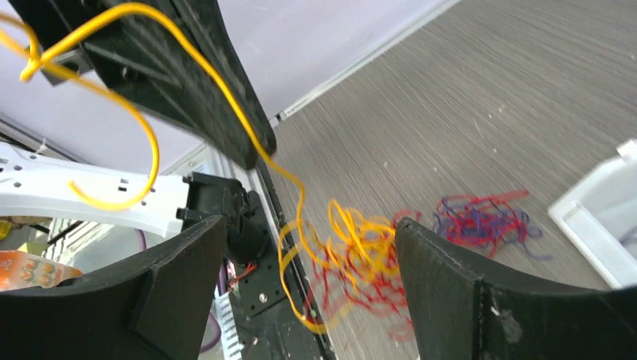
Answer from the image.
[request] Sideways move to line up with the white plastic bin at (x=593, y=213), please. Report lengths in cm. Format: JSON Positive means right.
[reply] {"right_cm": 27.1}
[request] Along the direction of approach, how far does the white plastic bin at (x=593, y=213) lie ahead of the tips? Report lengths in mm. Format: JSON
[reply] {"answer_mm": 93}
